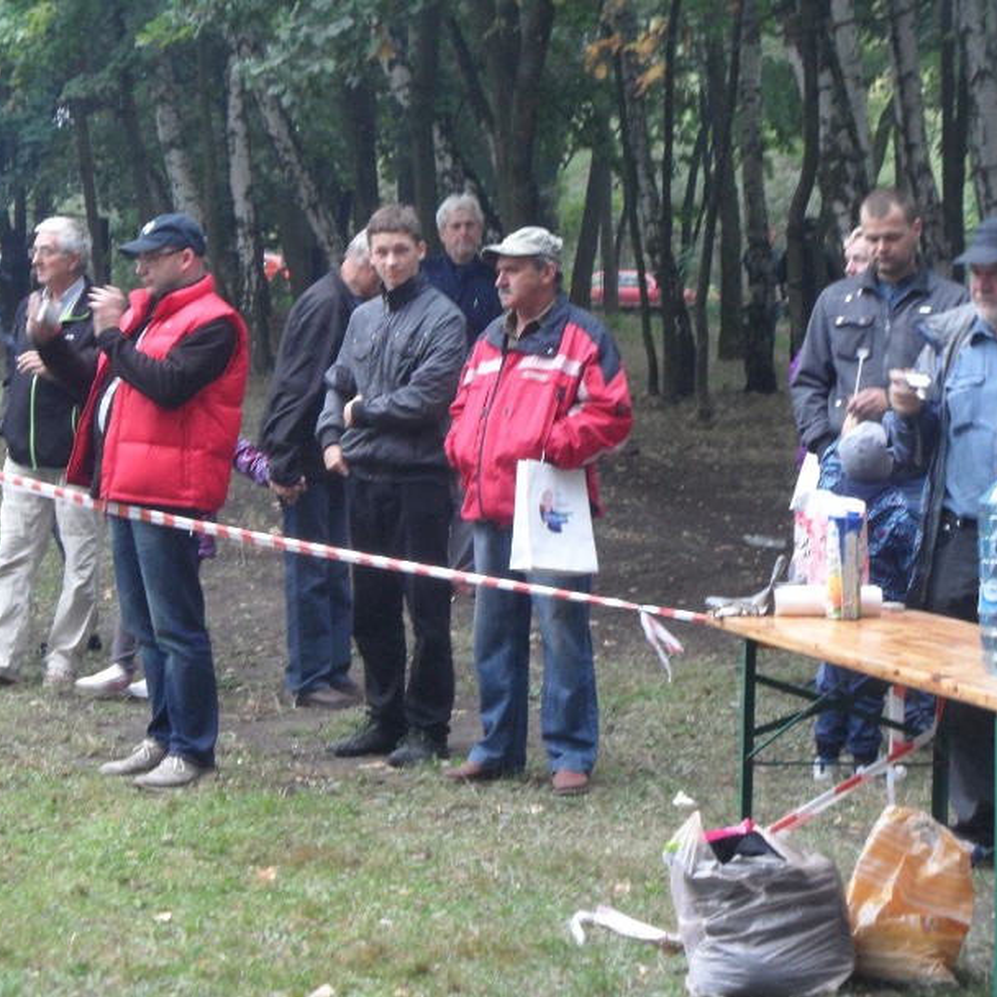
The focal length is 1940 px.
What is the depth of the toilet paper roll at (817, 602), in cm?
560.2
